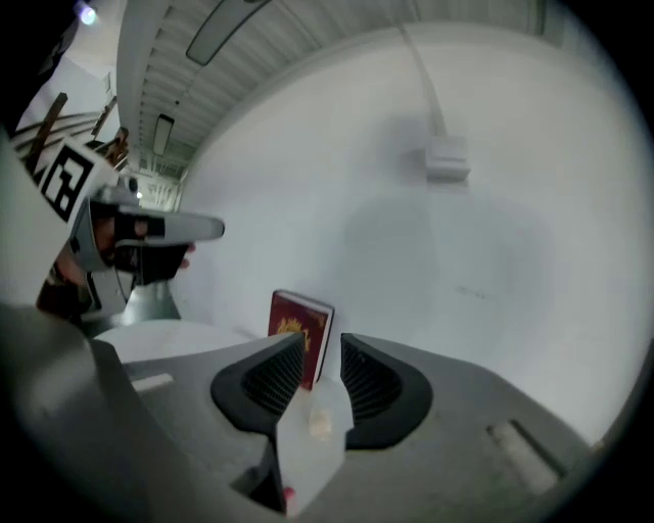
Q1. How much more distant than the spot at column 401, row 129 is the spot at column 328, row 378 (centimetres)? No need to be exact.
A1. 6

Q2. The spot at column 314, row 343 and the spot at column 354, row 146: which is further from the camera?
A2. spot at column 354, row 146

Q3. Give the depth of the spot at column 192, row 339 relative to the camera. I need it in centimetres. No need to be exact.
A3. 36

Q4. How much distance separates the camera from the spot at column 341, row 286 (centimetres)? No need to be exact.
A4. 35

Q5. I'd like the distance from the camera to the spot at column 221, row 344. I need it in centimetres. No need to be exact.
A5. 38

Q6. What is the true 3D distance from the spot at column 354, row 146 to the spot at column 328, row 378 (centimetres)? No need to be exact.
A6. 62

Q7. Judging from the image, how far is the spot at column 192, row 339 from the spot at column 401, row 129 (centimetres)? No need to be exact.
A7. 82

